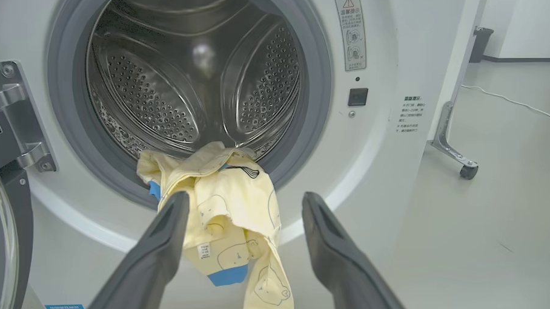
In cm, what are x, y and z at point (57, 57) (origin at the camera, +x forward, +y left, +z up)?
(29.4, 23.3, 10.5)

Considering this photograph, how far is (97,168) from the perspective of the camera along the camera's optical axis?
37.0cm

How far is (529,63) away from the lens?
2.670m

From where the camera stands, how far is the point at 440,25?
1.107 ft

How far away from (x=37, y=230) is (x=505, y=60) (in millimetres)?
3519

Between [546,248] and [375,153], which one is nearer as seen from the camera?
[375,153]

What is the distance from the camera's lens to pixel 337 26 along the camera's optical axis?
1.104 ft

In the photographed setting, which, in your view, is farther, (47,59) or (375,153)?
(375,153)

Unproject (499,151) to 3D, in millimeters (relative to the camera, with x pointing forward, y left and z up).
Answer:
(1303, -918, 12)

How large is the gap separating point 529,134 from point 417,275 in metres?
1.153

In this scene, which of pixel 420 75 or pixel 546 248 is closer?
pixel 420 75

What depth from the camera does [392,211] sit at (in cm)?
46.5

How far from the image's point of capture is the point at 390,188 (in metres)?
0.442

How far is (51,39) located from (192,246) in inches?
11.93

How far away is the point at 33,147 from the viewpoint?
1.090 ft

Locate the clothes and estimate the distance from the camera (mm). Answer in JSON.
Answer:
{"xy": [231, 188], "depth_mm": 421}

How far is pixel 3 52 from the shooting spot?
0.929ft

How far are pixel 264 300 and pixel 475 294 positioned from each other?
54.4 centimetres
